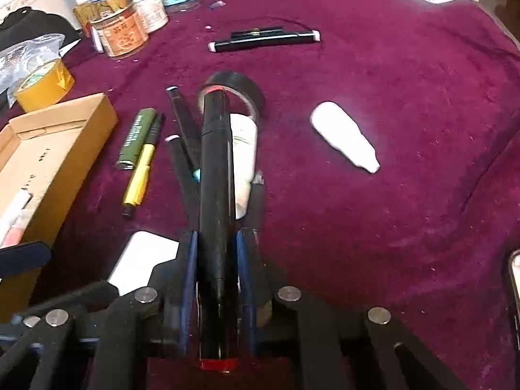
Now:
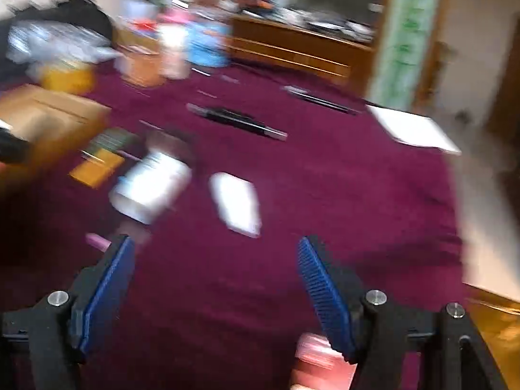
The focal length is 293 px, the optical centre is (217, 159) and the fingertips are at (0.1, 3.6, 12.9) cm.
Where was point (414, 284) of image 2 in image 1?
out of view
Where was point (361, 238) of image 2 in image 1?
[475, 121]
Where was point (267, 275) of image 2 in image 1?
[429, 209]
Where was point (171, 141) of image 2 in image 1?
[213, 95]
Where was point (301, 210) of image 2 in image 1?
[397, 112]
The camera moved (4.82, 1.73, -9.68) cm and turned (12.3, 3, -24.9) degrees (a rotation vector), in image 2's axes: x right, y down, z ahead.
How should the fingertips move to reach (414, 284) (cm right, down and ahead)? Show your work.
In image 1: out of view, so can't triangulate
Estimated depth ≈ 23.1 cm
Right of the camera ≈ 20.3 cm
Down from the camera ≈ 12.9 cm
From the fingertips = (right, down, depth) - fingertips = (20.3, 12.9, 23.1) - (0.1, 3.6, 12.9) = (20.2, 9.3, 10.2) cm
Is that point where the fingertips would close? no
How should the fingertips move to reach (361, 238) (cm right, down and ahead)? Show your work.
In image 1: (475, 121)
Lens distortion: too large to triangulate
Estimated depth ≈ 29.4 cm
Right of the camera ≈ 16.2 cm
Down from the camera ≈ 8.9 cm
From the fingertips = (right, down, depth) - fingertips = (16.2, 8.9, 29.4) - (0.1, 3.6, 12.9) = (16.1, 5.3, 16.5) cm
Is that point where the fingertips would close? no
